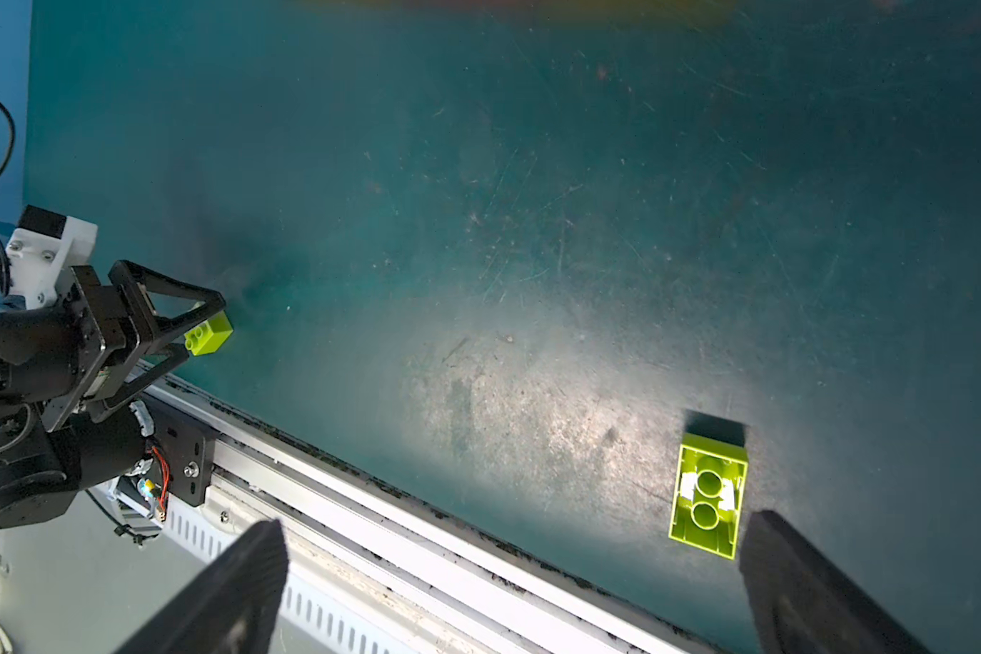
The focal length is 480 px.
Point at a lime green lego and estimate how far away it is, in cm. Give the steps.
Location: (710, 485)
Edges: (701, 548), (716, 441)
Apparent size = √((716 − 701)² + (548 − 441)²) = 108 px
Real size ≈ 5.3 cm
Distance = focal length × real size ÷ apparent size = 480 × 5.3 ÷ 108 = 23.6 cm
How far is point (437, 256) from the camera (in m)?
0.33
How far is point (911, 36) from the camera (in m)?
0.22
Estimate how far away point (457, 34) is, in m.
0.32
